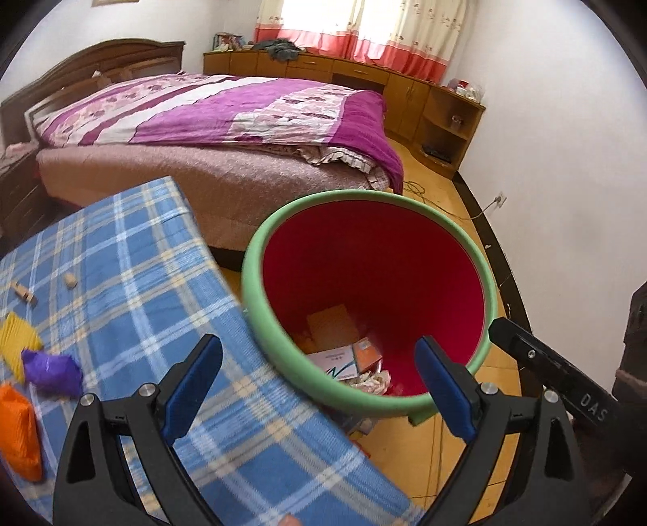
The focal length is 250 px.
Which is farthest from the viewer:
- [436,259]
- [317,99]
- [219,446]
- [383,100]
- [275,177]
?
[383,100]

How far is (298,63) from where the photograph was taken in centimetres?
208.8

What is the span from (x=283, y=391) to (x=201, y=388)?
0.083 m

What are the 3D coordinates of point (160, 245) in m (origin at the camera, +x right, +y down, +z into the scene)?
(-0.168, -0.023, 0.221)

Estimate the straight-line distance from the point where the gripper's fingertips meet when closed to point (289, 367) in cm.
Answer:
3.8

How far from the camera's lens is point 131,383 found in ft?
0.420

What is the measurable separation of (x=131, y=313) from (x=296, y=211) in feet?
0.619

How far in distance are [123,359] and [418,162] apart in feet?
8.198

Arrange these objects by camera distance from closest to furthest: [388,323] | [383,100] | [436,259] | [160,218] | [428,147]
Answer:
[160,218] → [436,259] → [388,323] → [383,100] → [428,147]

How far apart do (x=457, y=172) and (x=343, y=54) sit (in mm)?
1859

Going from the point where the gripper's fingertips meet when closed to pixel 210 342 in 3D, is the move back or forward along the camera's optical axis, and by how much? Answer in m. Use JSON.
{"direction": "back", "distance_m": 0.030}

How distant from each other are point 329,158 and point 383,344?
428mm

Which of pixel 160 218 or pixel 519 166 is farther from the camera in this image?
pixel 519 166

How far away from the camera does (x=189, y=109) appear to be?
0.695 m

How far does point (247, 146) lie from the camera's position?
595 mm

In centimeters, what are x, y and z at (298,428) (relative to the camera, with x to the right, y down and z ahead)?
(-1.5, 10.6, 13.9)

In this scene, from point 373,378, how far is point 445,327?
0.444 ft

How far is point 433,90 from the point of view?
1759 millimetres

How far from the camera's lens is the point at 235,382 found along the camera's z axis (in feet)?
0.501

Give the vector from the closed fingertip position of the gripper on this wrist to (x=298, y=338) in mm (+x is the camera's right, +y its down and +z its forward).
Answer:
(-36, 81, 268)

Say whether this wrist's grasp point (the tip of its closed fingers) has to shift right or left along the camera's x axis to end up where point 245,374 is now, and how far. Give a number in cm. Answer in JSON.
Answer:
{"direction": "left", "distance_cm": 5.3}

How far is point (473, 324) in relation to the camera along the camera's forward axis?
0.707 feet

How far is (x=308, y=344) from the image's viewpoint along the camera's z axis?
396 mm

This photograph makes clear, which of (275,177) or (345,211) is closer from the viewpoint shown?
(345,211)

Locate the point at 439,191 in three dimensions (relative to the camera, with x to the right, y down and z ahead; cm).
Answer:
(94.1, -59.7, 174.4)

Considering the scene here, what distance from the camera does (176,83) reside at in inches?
52.78

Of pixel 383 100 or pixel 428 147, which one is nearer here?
pixel 383 100
